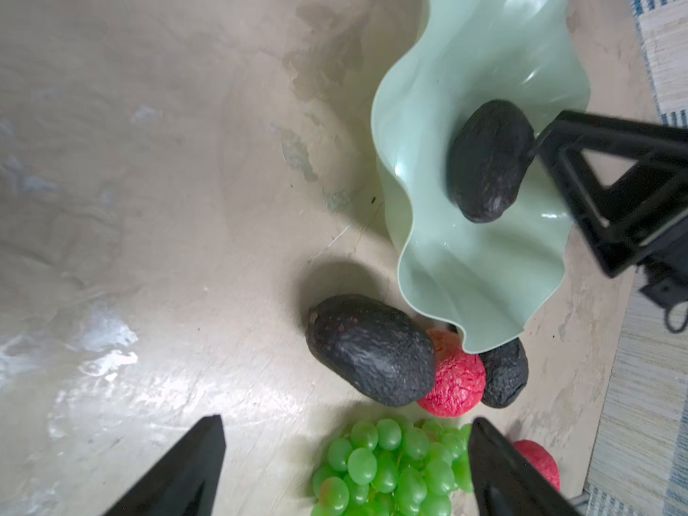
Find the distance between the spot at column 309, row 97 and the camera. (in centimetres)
18.0
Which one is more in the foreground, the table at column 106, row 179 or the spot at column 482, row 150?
table at column 106, row 179
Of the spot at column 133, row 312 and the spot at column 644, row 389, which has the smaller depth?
spot at column 133, row 312
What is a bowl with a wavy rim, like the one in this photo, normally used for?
It is normally used for holding or serving food such as fruit.
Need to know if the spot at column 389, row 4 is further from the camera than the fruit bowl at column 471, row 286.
No.
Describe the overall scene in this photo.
A wavy-edged bowl sits on a smooth, worn beige surface with a dark, wrinkled fruit-like item inside it. More dark fruit-like items, some red round ones and a bunch of green grapes lie nearby. Black gripper parts reach in from the edges of the view.
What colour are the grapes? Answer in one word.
Green
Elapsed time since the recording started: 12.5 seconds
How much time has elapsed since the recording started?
12.5 seconds have elapsed since the recording started.
